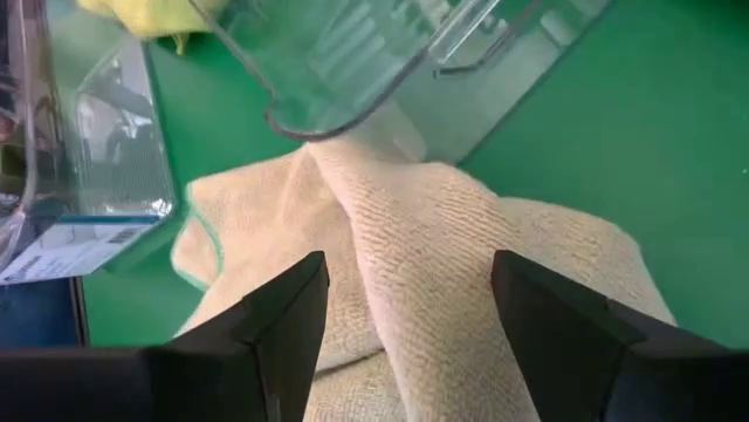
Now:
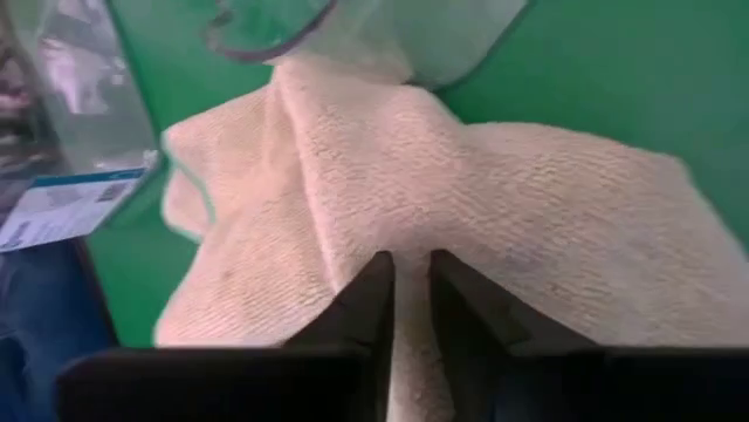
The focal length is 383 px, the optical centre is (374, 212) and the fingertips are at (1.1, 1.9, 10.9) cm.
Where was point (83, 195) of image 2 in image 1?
[98, 235]
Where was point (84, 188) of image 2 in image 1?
[100, 228]
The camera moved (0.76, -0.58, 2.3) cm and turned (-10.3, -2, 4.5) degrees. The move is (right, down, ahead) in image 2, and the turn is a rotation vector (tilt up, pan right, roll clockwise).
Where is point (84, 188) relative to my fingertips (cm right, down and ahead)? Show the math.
Same point in image 1: (100, 228)
Lens distortion: small
Without the rotation = (100, 228) rotated by (10.3, 2, -4.5) degrees = (118, 180)
Disparity in x = 118 - 84 = 34 px
Pixels from centre = 118 - 374 = -256 px
Depth = (focal length * move right - pixels from centre * move ahead) / disparity = (383 * 0.76 - (-256) * 2.3) / 34 = (291.08 - (-588.8)) / 34 = 879.88 / 34 = 25.9 cm
Right of the camera: about -19.9 cm
Down from the camera: about -1.6 cm
From the fingertips = (right, down, depth) - fingertips = (-19.9, -1.6, 25.9) - (1.1, 1.9, 10.9) = (-21.0, -3.5, 15.0) cm
Is that point where the fingertips would close? no
